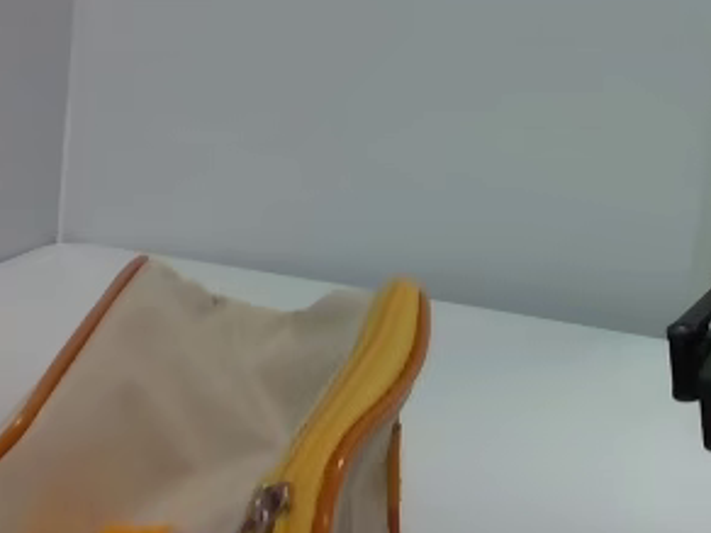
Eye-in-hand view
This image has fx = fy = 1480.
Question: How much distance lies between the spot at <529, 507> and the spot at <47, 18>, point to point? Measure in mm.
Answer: It's about 464 millimeters.

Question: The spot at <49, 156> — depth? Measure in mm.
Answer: Estimated at 931 millimeters.

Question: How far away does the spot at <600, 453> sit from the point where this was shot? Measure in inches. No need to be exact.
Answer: Estimated at 26 inches.

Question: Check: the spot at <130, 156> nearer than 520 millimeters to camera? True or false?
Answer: false

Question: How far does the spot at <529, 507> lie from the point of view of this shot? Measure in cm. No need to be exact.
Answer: I'd say 60 centimeters.

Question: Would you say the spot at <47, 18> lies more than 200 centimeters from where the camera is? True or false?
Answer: false

